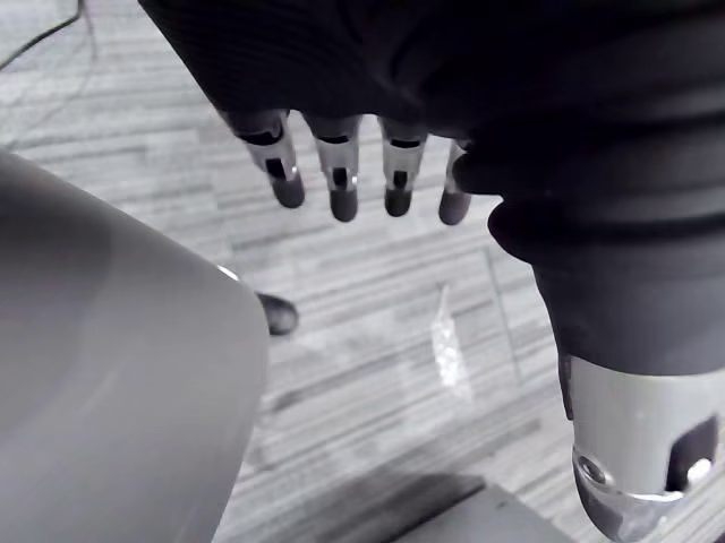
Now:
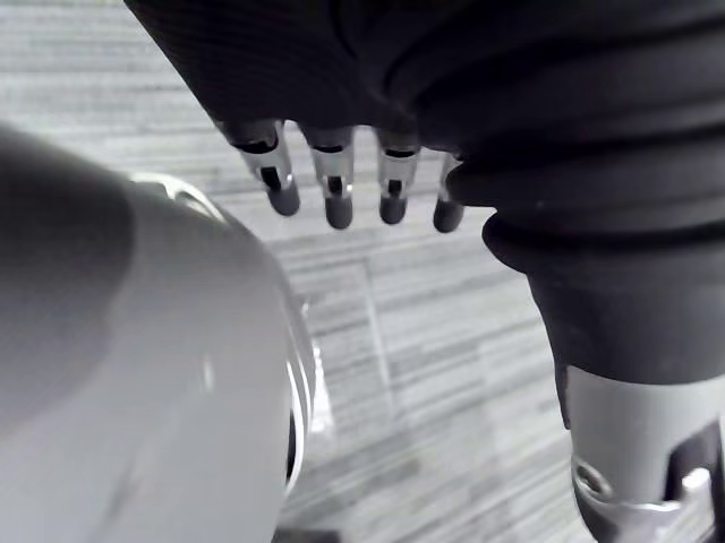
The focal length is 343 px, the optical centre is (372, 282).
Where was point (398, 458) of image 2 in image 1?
[523, 417]
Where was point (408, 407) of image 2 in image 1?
[529, 375]
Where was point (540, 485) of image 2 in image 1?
hidden
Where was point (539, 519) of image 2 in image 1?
hidden
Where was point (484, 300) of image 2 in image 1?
hidden
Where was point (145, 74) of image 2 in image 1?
hidden
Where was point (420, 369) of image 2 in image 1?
[536, 341]
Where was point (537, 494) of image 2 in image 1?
hidden
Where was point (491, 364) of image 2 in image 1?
hidden
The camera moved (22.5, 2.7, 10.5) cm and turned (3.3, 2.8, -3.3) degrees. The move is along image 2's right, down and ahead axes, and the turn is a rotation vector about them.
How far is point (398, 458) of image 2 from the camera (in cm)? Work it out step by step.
Match in image 1: (523, 417)
Lens distortion: small
With the camera's turn undone = (523, 417) rotated by (-3.3, -2.8, 3.3) degrees = (498, 446)
Parallax in x = 498 - 398 = 100 px
Pixels from centre = 498 - 372 = 126 px
Depth = (focal length * move right - pixels from centre * move ahead) / parallax = (343 * 22.5 - 126 * 10.5) / 100 = (7717.5 - 1323) / 100 = 6394.5 / 100 = 63.9 cm
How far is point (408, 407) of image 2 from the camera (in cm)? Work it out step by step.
Match in image 1: (529, 375)
Lens distortion: small
With the camera's turn undone = (529, 375) rotated by (-3.3, -2.8, 3.3) degrees = (506, 403)
Parallax in x = 506 - 408 = 98 px
Pixels from centre = 506 - 372 = 134 px
Depth = (focal length * move right - pixels from centre * move ahead) / parallax = (343 * 22.5 - 134 * 10.5) / 98 = (7717.5 - 1407) / 98 = 6310.5 / 98 = 64.4 cm
